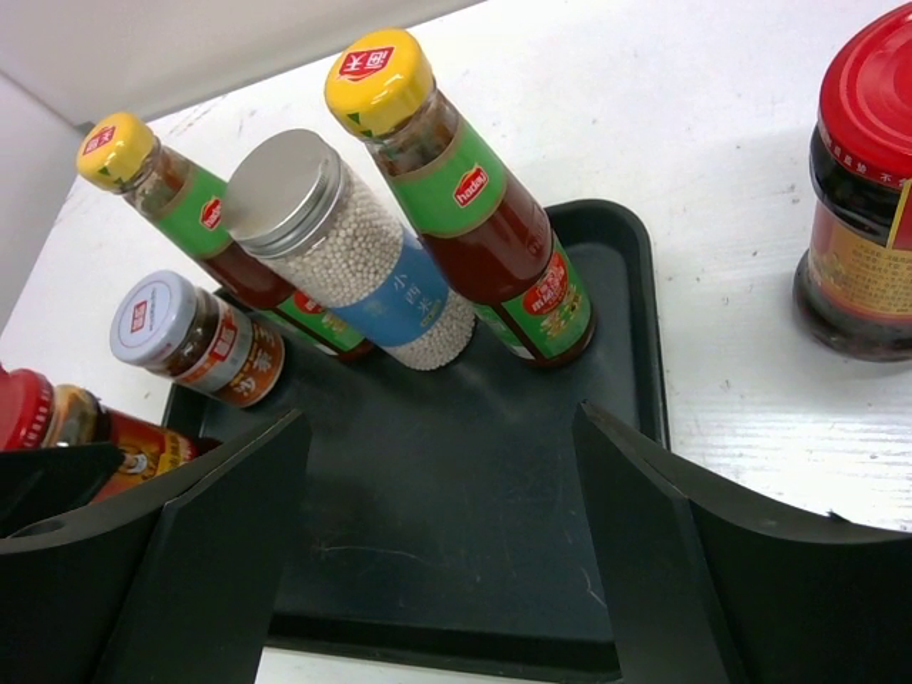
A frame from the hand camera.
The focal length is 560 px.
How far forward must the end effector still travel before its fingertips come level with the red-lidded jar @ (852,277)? 6.5cm
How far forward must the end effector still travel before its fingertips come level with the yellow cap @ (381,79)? 8.1cm
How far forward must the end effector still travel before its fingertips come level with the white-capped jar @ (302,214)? 10.3cm
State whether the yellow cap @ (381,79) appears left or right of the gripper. left
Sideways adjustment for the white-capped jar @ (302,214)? left 5.6cm
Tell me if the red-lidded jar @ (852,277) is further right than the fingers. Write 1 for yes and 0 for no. 1
